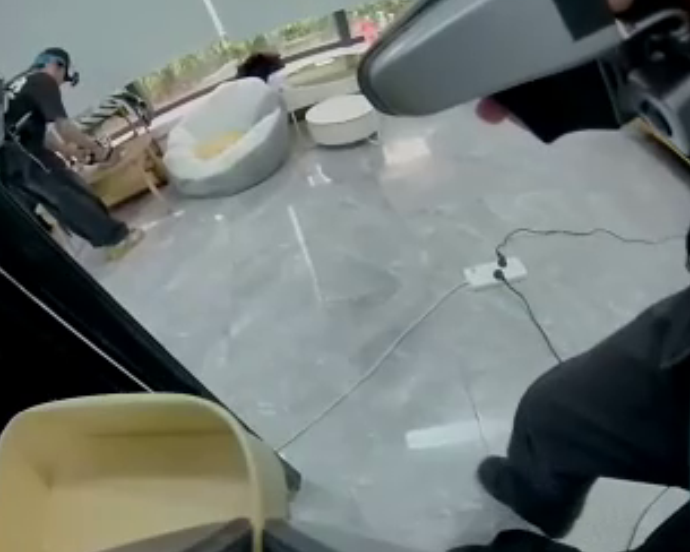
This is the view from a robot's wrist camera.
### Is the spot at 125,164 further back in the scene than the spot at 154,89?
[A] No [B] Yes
[A]

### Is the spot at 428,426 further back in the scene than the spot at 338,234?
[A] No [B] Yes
[A]

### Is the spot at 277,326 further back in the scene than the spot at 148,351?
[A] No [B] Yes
[B]

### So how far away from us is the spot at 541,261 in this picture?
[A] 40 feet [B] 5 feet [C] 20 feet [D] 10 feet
[B]

